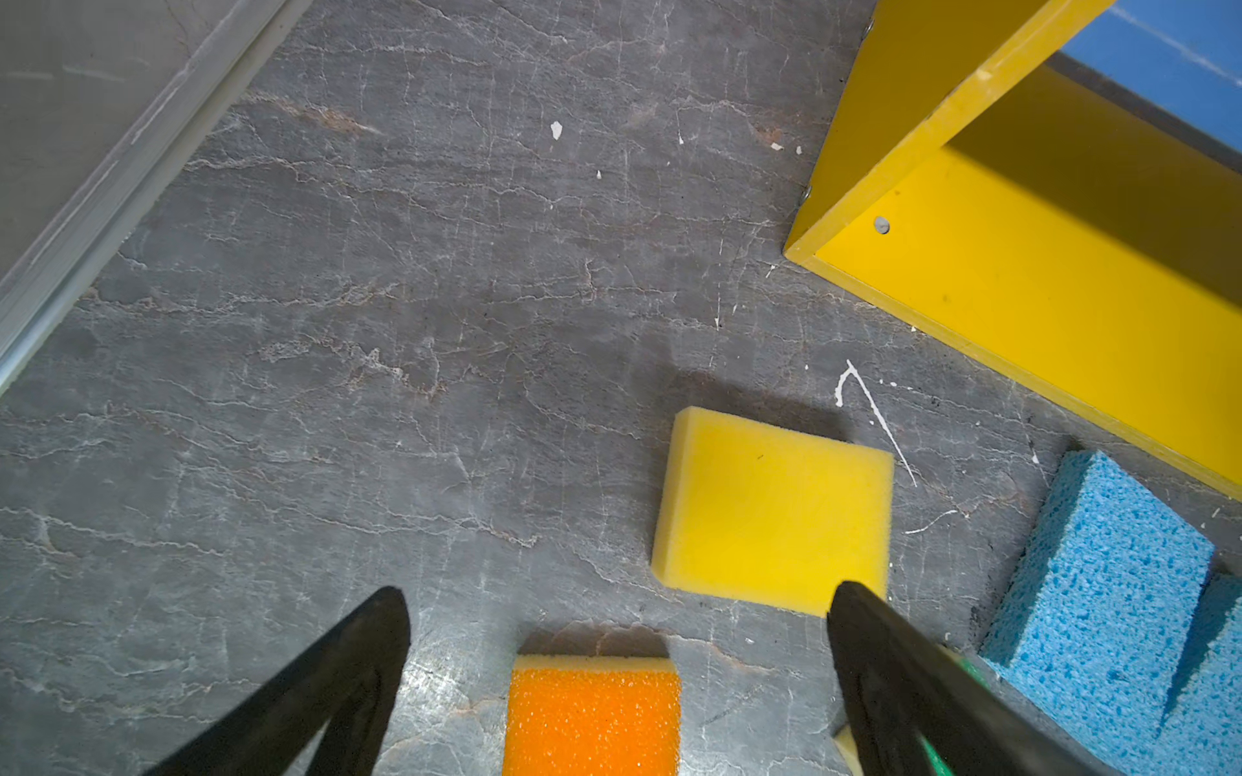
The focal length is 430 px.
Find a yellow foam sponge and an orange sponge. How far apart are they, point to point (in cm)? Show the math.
Yellow foam sponge: pixel (773, 510), depth ~ 18.7 cm
Orange sponge: pixel (592, 709), depth ~ 17.2 cm
Gap in the image plane ~ 10.4 cm
Depth gap = 18.7 - 17.2 = 1.5 cm
Straight-line distance = sqrt(gap in the image plane**2 + depth gap**2) = sqrt(10.4**2 + 1.5**2) = 10.5 cm
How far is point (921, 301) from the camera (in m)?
0.238
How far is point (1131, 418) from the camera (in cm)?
24.2
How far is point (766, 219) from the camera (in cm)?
24.9
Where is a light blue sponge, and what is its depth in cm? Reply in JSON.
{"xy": [1084, 639], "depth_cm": 20.9}
